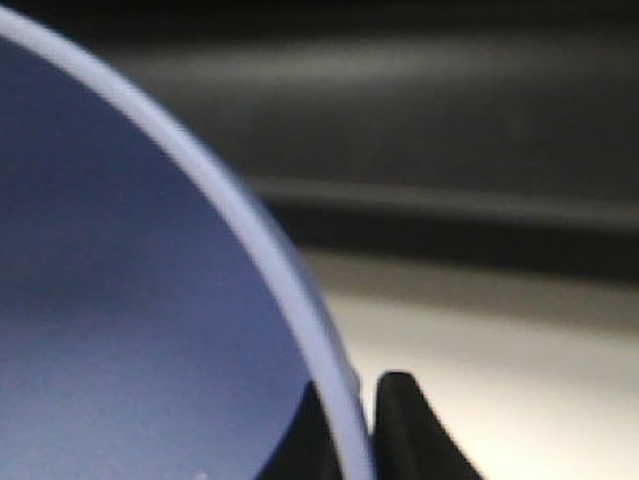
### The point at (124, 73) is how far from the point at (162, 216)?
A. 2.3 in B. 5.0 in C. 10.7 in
C. 10.7 in

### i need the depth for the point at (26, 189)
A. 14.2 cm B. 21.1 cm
A. 14.2 cm

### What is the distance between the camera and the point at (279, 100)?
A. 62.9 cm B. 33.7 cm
B. 33.7 cm

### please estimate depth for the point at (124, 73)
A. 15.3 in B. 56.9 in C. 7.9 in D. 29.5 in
A. 15.3 in

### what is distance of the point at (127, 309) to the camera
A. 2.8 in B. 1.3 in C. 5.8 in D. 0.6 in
C. 5.8 in

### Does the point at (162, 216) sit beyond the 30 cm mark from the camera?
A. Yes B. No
B. No

